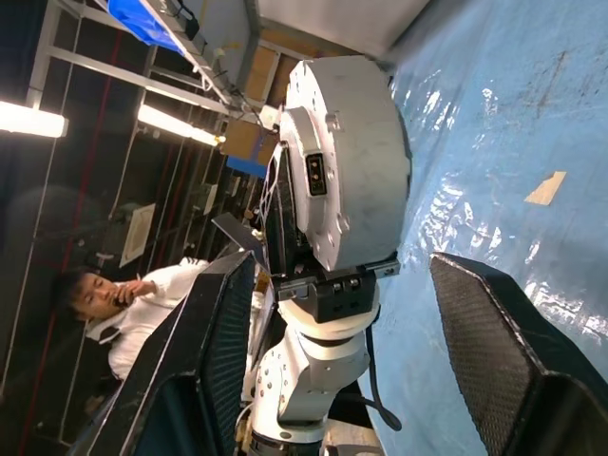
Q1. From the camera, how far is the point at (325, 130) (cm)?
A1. 10.8 cm

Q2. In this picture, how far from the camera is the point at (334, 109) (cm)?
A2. 10.5 cm

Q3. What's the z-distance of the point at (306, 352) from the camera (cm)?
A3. 23.9 cm

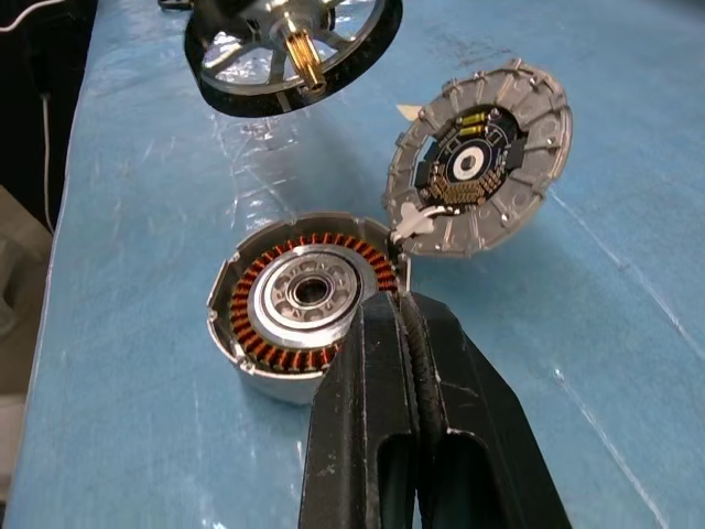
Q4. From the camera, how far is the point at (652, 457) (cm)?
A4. 16.7 cm

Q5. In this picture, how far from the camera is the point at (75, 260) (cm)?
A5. 28.1 cm

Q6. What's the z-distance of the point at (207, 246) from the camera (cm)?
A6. 27.7 cm

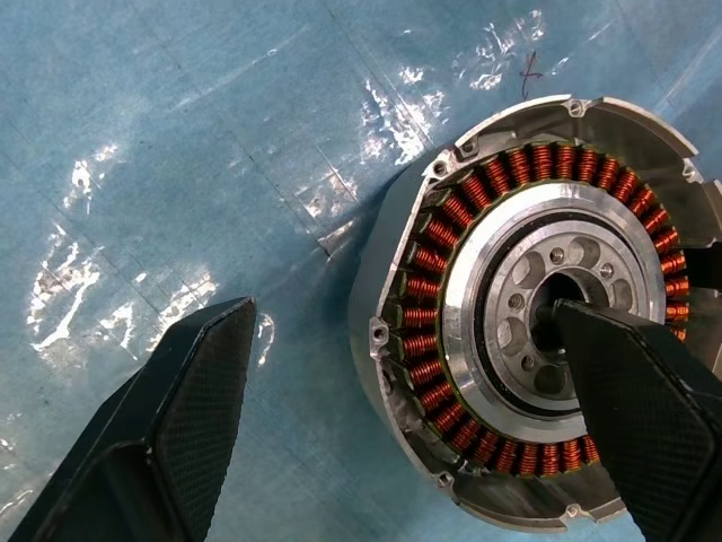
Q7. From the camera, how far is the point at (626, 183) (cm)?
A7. 10.8 cm

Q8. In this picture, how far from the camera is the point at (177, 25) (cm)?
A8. 10.5 cm

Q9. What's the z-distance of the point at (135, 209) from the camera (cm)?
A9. 10.6 cm

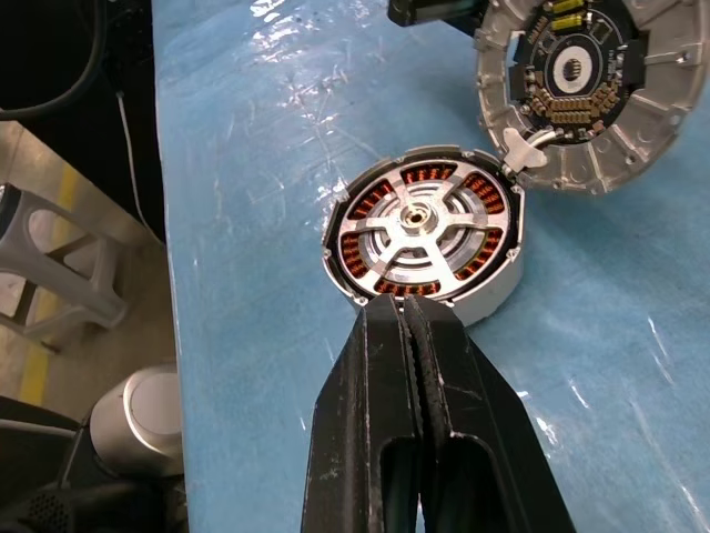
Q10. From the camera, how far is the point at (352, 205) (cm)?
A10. 21.1 cm

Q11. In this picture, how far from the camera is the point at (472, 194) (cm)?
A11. 19.5 cm

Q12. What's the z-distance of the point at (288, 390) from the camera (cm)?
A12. 21.6 cm

